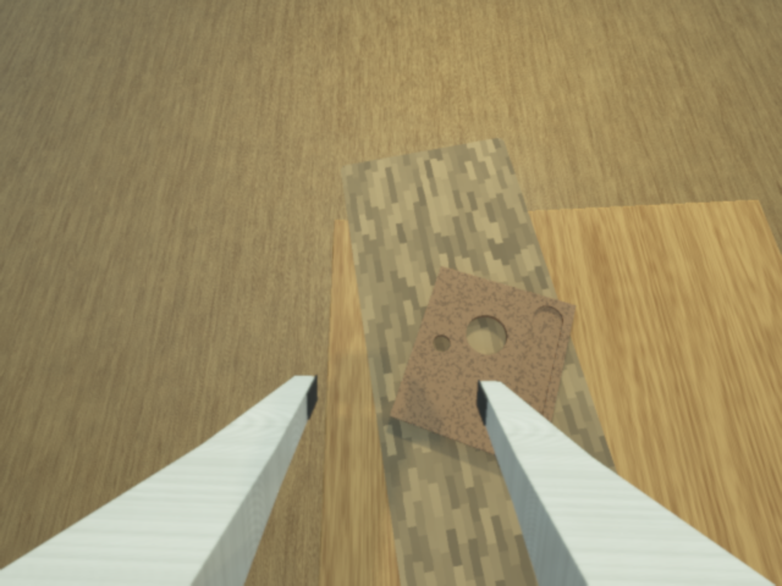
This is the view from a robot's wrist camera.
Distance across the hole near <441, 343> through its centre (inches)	0.8
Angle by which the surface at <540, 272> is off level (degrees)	0
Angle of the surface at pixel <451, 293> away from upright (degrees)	90
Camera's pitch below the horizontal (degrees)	69
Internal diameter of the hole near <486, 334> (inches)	1.9
